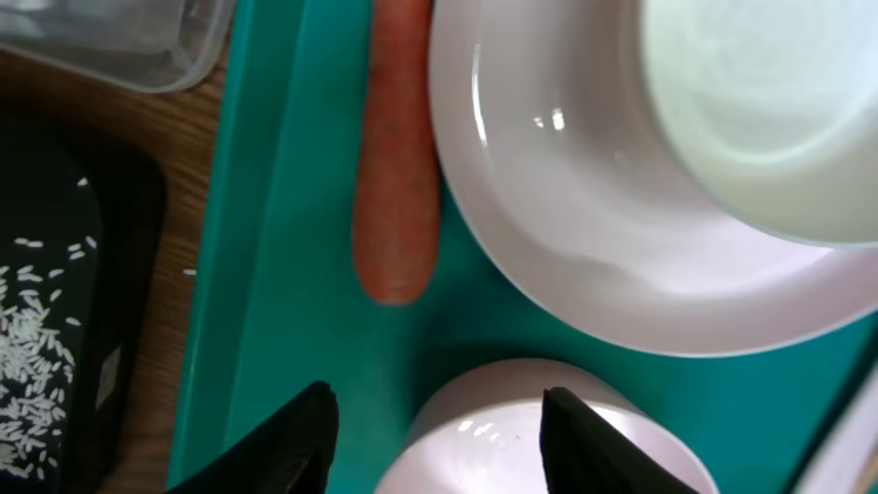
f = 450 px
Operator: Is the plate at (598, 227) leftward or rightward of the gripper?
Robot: Right
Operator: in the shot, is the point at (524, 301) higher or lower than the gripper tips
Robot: Higher
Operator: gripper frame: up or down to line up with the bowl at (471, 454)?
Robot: Down
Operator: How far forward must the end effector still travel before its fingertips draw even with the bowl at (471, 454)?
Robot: 2.4 inches
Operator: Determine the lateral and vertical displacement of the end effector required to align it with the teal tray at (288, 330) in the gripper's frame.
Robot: 2.4 inches left and 1.5 inches down
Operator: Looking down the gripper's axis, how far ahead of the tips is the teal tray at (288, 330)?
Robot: 3.0 inches
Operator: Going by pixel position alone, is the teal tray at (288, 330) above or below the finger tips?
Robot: Above
